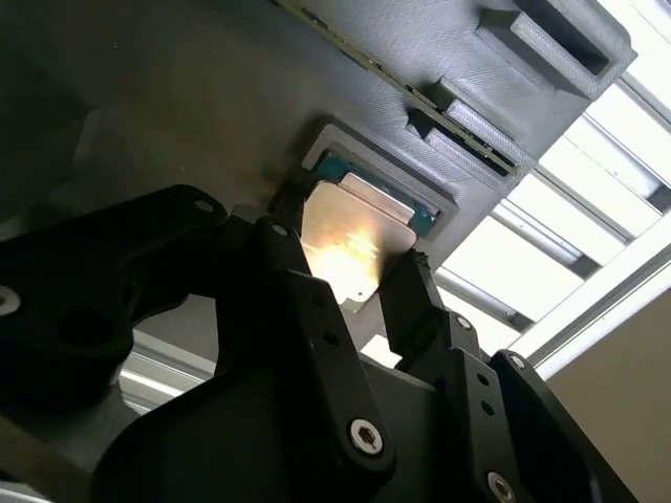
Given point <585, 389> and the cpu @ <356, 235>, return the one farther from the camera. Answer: Point <585, 389>
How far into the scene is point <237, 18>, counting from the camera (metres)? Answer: ~0.128 metres
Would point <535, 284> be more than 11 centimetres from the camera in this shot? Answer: Yes
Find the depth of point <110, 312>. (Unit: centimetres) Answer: ~6.7 centimetres
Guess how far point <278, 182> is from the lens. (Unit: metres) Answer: ~0.157 metres
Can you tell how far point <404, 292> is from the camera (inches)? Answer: ~5.7 inches
